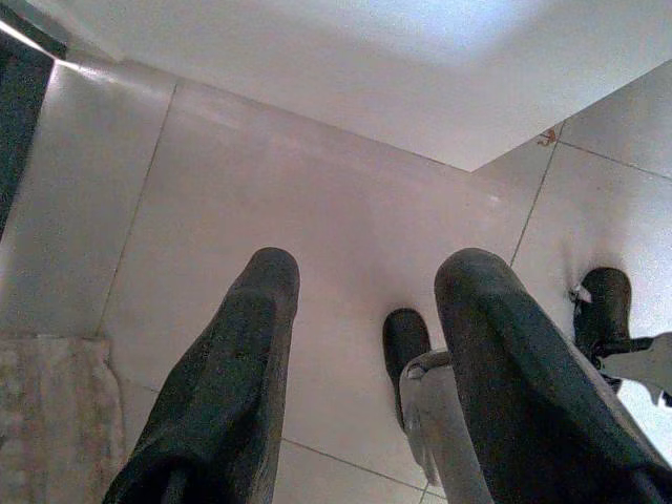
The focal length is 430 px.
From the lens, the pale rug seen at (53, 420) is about 25.6 inches away.
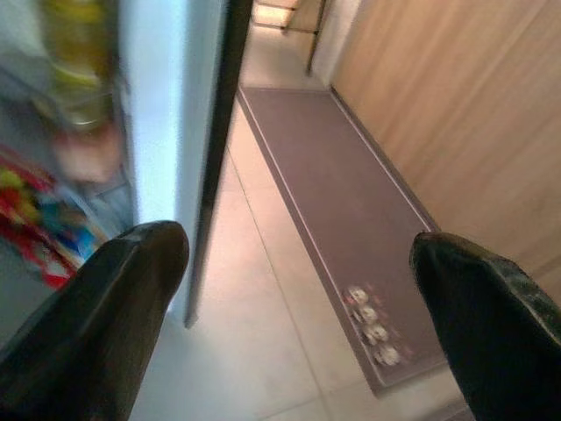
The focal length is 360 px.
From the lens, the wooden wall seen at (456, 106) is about 44.5 inches away.
